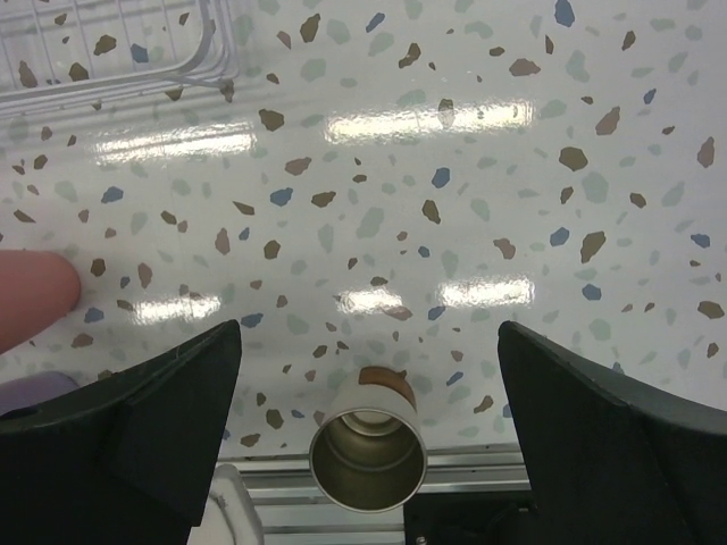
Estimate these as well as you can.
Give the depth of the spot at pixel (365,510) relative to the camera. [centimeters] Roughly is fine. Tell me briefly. About 30 centimeters from the camera.
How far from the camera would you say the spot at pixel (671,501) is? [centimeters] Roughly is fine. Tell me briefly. Maybe 6 centimeters.
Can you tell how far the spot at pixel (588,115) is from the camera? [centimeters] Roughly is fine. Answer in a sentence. It's about 32 centimeters away.
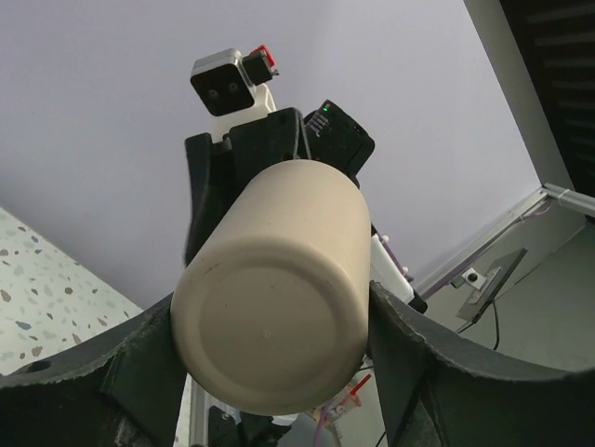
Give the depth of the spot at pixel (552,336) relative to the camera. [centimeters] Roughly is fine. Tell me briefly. About 258 centimeters from the camera.
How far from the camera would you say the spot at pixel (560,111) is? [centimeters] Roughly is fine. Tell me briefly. Maybe 244 centimeters.
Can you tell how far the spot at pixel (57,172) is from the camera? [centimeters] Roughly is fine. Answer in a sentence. It's about 69 centimeters away.
